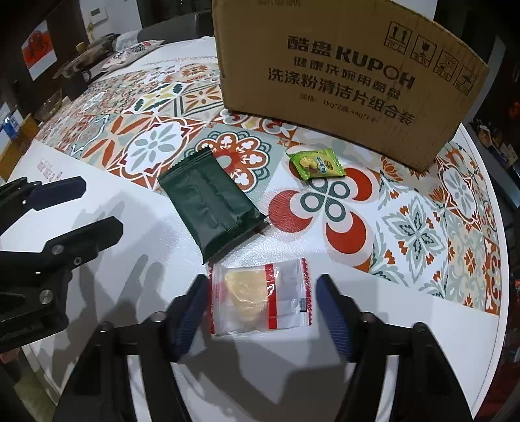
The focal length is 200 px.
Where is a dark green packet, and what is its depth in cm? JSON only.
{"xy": [211, 208], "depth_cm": 13.5}
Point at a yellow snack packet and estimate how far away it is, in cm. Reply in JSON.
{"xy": [260, 300], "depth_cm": 11.3}
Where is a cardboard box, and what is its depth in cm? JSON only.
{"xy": [351, 75], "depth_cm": 11.5}
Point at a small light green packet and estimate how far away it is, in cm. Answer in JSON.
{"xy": [317, 164], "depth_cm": 15.0}
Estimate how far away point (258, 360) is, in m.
0.103
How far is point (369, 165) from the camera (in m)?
0.169
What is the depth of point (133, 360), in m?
0.097
